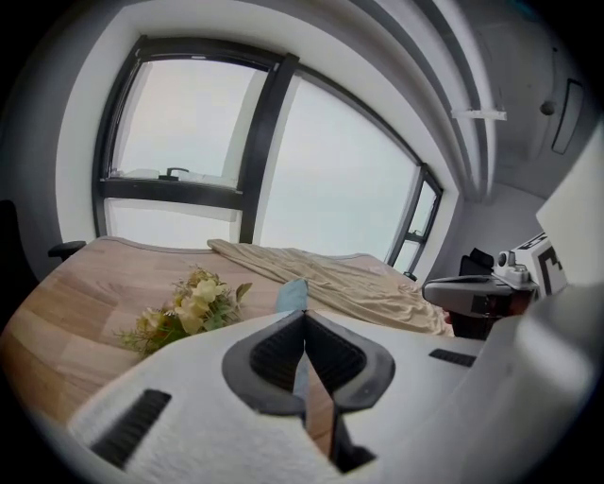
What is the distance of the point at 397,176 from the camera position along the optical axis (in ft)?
4.005

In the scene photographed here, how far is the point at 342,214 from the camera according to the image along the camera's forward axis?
43.08 inches

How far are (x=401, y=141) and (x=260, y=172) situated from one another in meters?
1.306

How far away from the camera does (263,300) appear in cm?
31.4

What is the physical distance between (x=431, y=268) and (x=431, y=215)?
0.879m

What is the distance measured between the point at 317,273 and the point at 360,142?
106.2cm

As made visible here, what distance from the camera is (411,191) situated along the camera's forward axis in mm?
1381

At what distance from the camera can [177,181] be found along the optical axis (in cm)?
57.3

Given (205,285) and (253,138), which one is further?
(253,138)

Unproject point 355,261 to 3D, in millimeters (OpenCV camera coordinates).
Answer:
(267, 104, 687)

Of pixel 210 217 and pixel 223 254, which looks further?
pixel 210 217

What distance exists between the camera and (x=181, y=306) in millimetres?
167

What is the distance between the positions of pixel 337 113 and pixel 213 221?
1061 mm

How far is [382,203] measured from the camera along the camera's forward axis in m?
1.259

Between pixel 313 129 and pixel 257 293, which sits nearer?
pixel 257 293

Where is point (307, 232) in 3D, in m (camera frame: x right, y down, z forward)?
(0.037, -0.063, 1.025)

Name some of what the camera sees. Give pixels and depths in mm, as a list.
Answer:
- umbrella (293,296): 262 mm

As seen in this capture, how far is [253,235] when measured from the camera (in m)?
0.782
